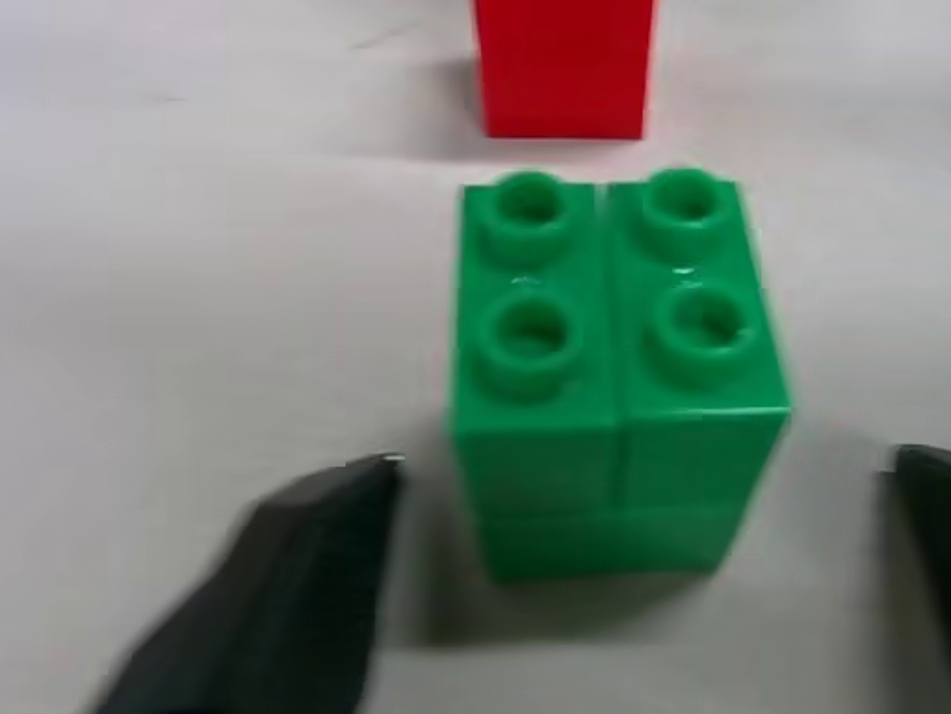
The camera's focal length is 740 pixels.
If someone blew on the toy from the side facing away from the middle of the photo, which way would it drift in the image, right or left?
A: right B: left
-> B
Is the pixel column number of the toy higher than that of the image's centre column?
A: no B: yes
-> B
